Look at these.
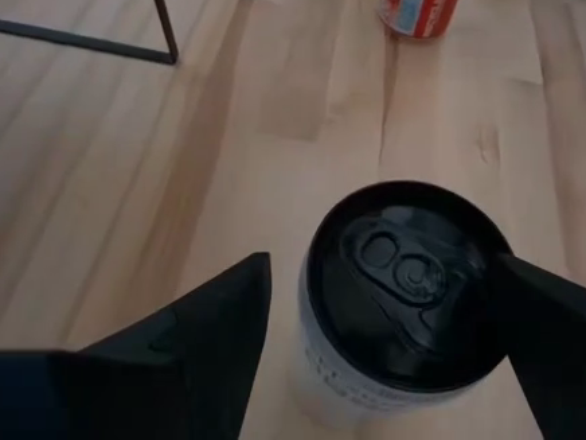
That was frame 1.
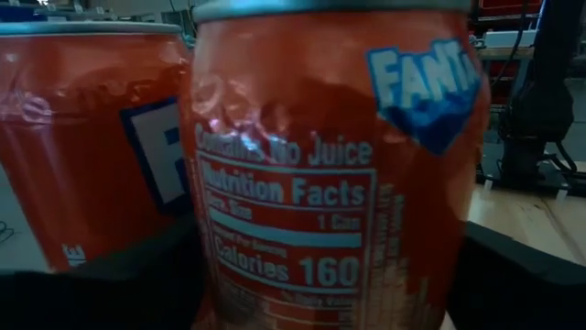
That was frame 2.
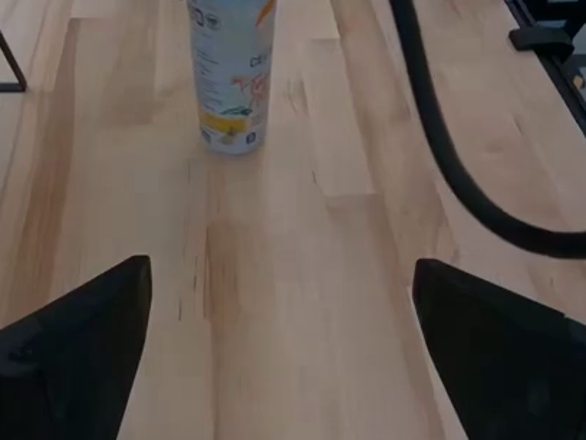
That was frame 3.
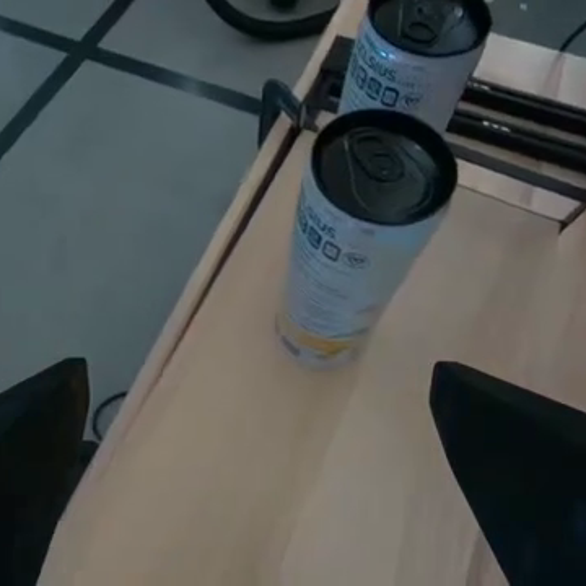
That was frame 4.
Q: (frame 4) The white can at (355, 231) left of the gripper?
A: No
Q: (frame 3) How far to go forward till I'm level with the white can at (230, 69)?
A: 0.226 metres
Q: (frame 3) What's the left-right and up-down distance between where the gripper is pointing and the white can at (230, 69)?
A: Left by 0.026 metres, up by 0.033 metres
